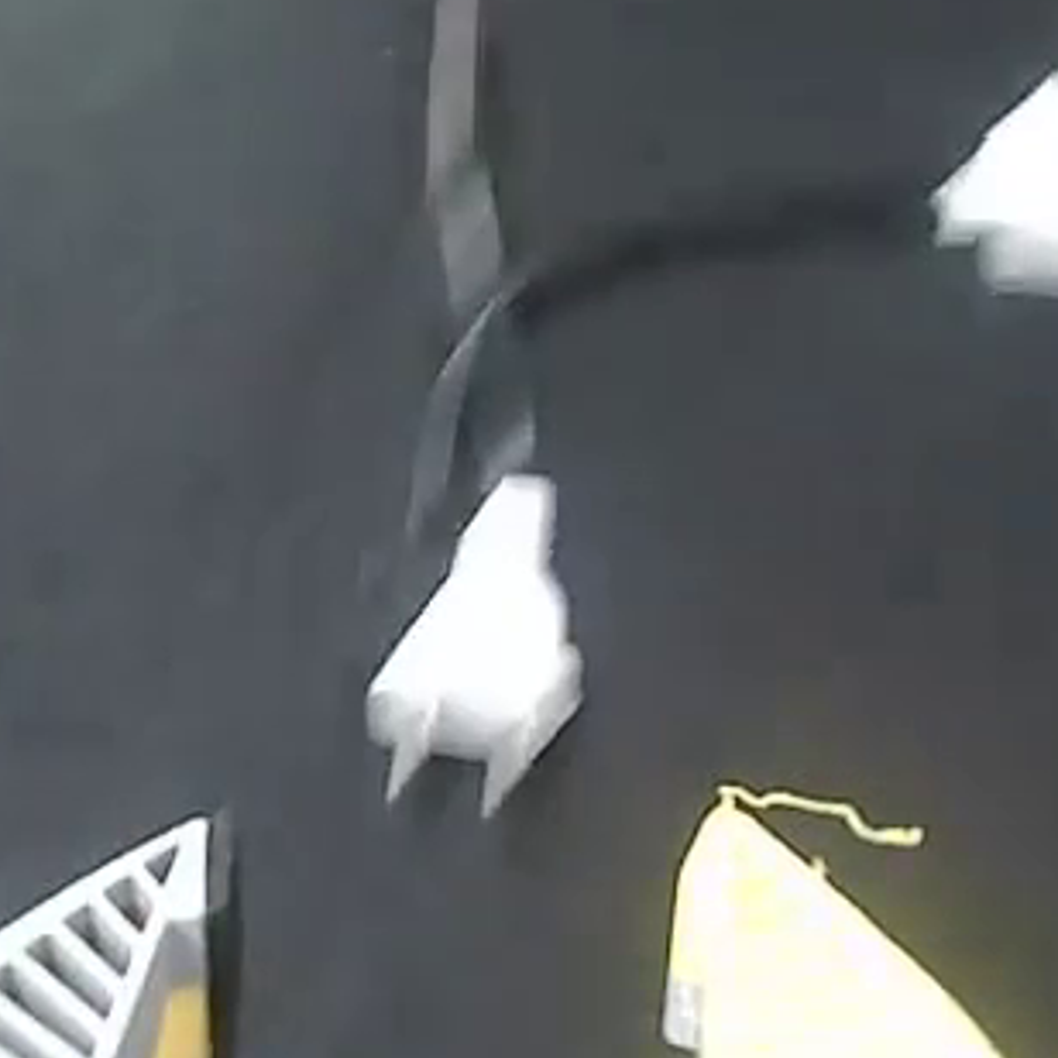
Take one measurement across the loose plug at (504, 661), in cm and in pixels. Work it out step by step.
Actual size ≈ 2.5 cm
Endpoints: (422, 611), (577, 706)
Size in pixels = √((577 - 422)² + (706 - 611)²) = 182 px
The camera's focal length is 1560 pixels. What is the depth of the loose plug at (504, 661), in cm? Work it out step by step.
Distance from the camera = focal length · actual size / size in pixels = 1560 · 2.5 / 182 = 21.4 cm
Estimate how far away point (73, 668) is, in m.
0.217
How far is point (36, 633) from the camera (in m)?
0.220
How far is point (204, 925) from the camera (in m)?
0.113
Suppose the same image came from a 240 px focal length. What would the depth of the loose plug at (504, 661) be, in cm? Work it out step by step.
Distance from the camera = focal length · actual size / size in pixels = 240 · 2.5 / 182 = 3.3 cm
